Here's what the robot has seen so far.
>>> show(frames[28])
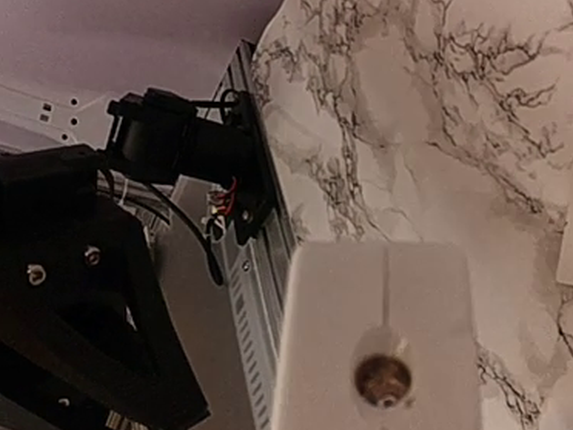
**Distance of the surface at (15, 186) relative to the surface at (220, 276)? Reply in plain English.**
Close to 0.405 m.

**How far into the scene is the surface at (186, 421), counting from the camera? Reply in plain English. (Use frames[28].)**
Its depth is about 0.134 m.

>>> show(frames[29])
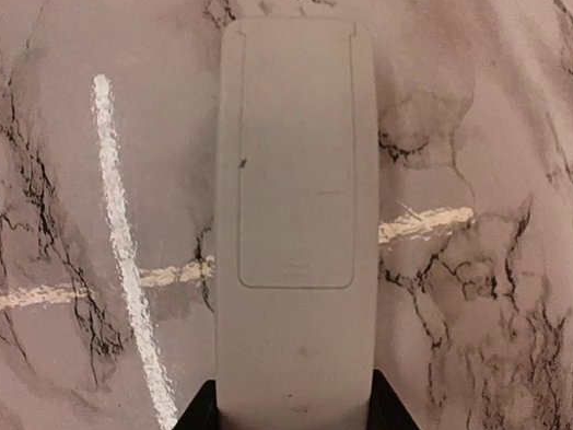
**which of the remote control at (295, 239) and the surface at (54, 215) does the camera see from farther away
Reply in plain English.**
The surface at (54, 215) is more distant.

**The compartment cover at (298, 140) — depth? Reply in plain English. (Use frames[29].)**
The camera is 0.078 m from the compartment cover at (298, 140).

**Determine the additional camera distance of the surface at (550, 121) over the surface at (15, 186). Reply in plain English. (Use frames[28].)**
Close to 0.070 m.

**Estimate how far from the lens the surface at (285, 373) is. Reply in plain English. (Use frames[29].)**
The surface at (285, 373) sits about 0.077 m away.

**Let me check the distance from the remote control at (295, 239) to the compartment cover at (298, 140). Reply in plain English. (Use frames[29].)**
Estimated: 0.021 m.

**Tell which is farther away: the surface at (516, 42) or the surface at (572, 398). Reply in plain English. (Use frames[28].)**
The surface at (516, 42), it's more distant.

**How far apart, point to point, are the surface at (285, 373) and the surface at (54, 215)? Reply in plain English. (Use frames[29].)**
Roughly 0.080 m.

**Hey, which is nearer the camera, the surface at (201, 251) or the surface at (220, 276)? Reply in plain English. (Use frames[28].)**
The surface at (220, 276) is in front.

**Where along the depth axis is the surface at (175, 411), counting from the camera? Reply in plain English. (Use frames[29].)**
Close to 0.097 m.

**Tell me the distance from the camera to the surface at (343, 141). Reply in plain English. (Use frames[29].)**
Roughly 0.078 m.

